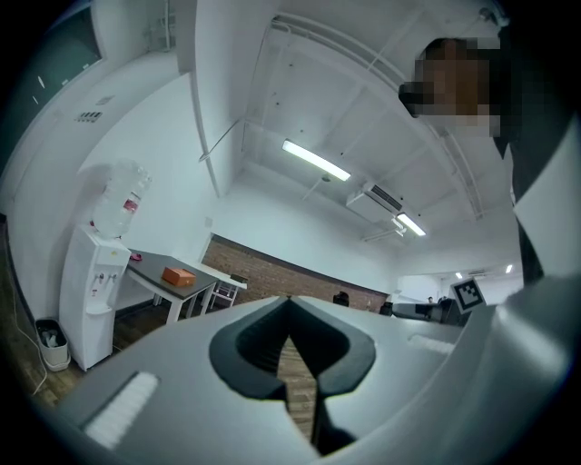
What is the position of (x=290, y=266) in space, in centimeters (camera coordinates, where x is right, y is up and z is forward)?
(7.8, -71.4, 283.2)

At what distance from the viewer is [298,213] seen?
3.033 metres

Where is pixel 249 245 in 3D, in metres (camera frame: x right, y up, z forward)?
(-0.710, -0.251, 2.577)

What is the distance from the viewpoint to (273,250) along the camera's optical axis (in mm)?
2691

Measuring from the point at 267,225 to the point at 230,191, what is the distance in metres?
1.070

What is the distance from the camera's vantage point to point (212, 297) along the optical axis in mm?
2160

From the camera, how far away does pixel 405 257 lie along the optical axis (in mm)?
3478

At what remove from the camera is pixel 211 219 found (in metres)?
2.309

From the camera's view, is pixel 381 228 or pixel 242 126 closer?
pixel 242 126

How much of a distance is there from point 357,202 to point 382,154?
925 mm

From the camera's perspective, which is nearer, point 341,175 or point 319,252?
point 341,175

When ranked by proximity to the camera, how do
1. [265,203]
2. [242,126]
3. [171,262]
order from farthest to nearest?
[265,203] → [242,126] → [171,262]

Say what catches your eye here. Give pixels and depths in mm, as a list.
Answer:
- orange box (179,275): 714 mm

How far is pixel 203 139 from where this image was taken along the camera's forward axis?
3.899 feet

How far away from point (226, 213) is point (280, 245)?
1252 millimetres

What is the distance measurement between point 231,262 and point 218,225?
747 mm

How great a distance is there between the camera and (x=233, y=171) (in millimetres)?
2465

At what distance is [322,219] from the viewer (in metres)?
3.196
